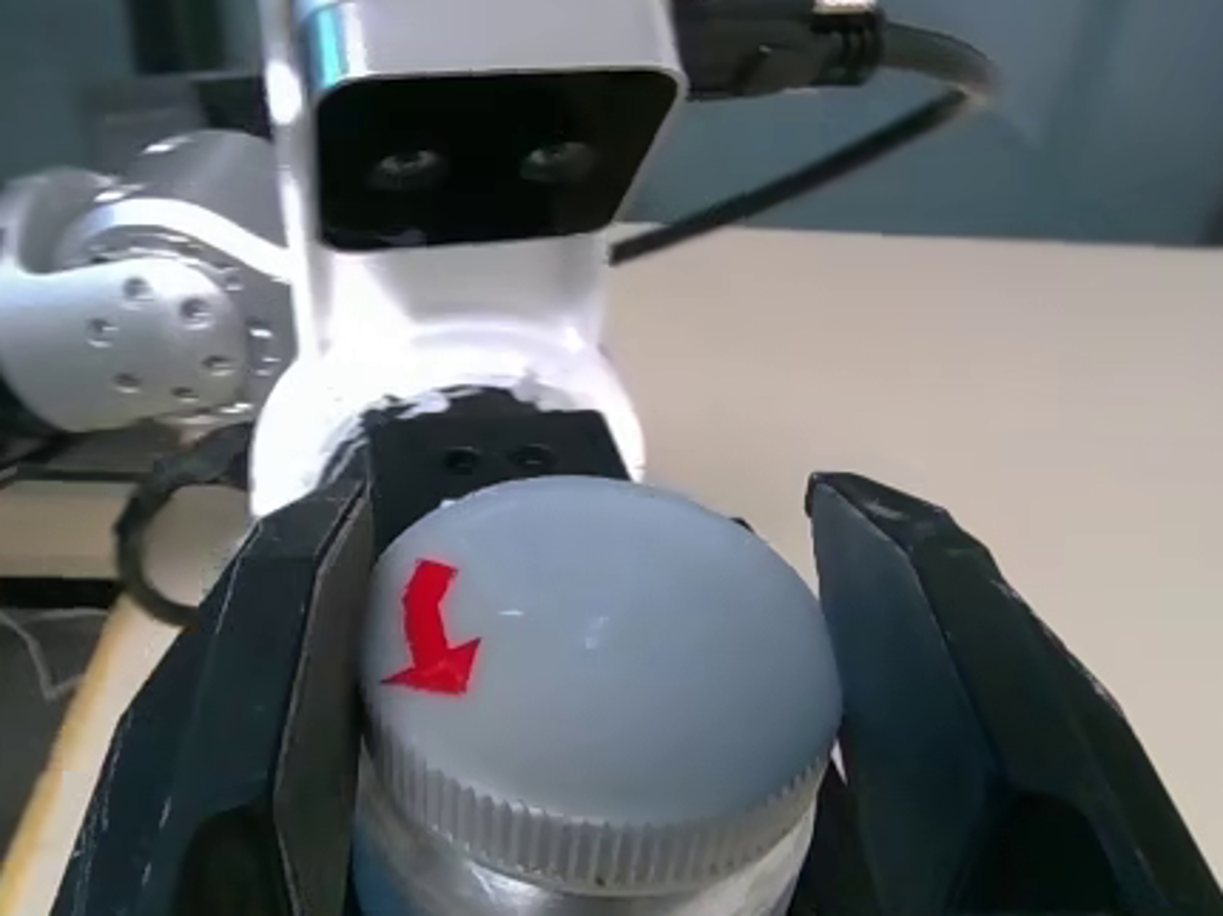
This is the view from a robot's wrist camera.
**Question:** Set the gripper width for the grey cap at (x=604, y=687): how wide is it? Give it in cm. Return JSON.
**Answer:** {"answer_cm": 5}

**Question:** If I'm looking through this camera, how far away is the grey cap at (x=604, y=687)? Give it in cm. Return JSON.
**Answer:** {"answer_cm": 11}

